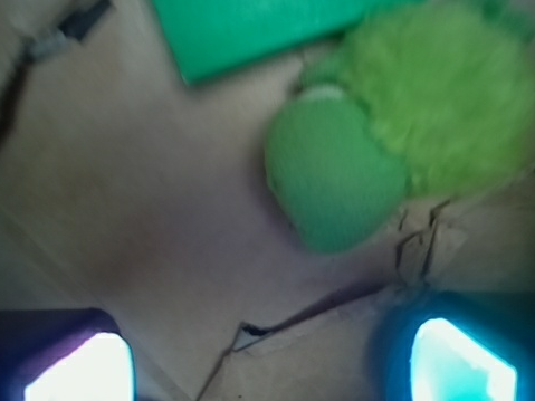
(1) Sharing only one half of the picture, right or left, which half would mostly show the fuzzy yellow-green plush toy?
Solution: right
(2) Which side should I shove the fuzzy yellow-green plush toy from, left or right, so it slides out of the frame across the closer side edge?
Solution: left
